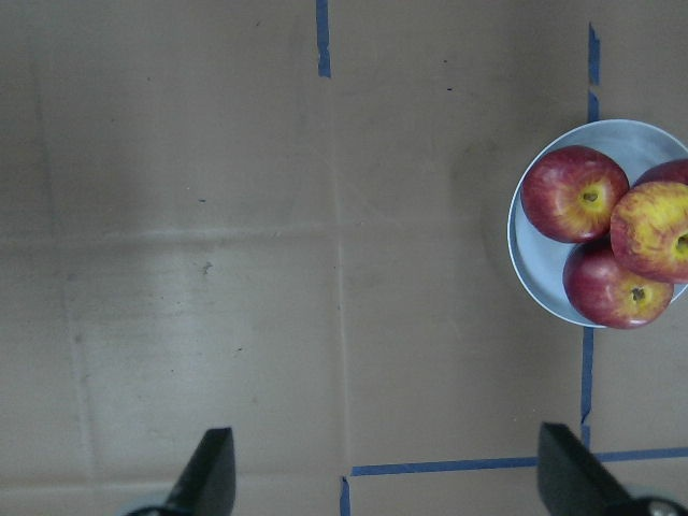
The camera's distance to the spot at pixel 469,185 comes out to eighteen inches.
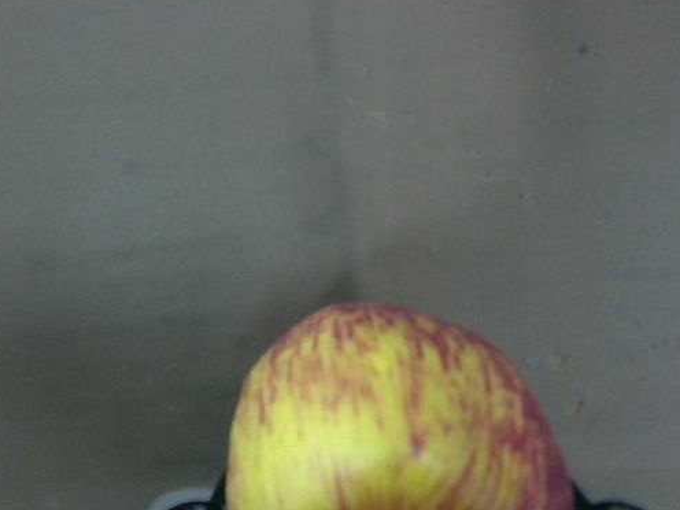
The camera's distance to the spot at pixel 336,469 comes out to four inches.
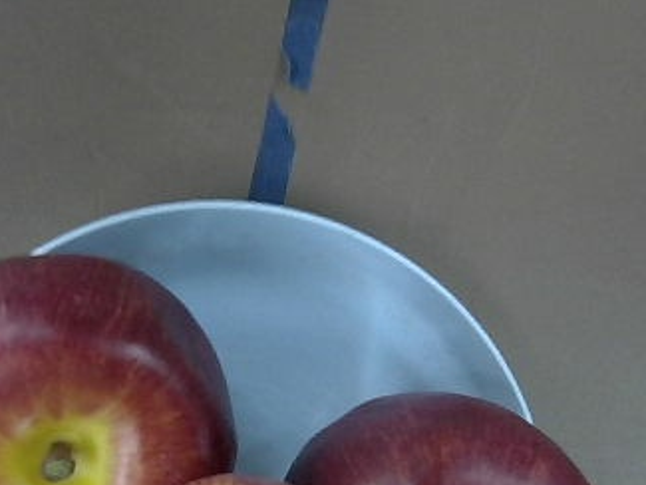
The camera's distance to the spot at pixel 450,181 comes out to ten inches.
